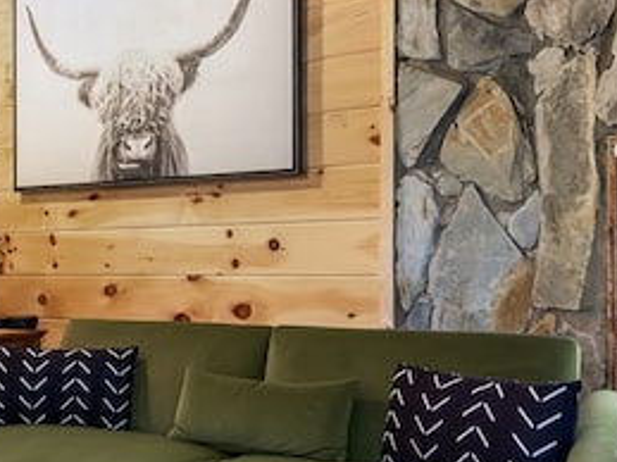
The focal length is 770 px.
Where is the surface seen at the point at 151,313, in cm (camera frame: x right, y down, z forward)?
(-63, 33, 302)

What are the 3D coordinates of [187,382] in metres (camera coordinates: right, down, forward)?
(-0.39, 0.48, 2.40)

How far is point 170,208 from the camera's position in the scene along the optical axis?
119 inches

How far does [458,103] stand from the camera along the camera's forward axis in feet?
8.53

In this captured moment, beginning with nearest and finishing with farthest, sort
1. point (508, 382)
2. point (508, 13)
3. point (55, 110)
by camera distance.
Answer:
1. point (508, 382)
2. point (508, 13)
3. point (55, 110)

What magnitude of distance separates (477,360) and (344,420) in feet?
1.31

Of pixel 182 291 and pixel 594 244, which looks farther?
pixel 182 291

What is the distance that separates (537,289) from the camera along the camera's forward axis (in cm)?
246

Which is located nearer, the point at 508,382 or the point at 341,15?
the point at 508,382

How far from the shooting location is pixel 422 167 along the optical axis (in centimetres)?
265

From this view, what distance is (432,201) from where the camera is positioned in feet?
8.63

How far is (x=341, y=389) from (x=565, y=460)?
2.06ft

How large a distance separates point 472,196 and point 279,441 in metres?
0.97

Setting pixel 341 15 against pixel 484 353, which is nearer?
pixel 484 353

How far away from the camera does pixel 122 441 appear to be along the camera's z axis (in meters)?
2.23

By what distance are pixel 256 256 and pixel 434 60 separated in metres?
0.90

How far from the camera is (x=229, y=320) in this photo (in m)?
2.92

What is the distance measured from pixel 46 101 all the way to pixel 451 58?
161 cm

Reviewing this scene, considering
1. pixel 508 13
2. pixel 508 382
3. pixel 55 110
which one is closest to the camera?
pixel 508 382

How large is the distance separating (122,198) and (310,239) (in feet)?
2.66

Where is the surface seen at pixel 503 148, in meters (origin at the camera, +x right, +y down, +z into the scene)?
(0.56, -0.24, 2.52)

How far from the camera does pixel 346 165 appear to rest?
2.79 metres

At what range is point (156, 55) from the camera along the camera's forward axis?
9.74 ft
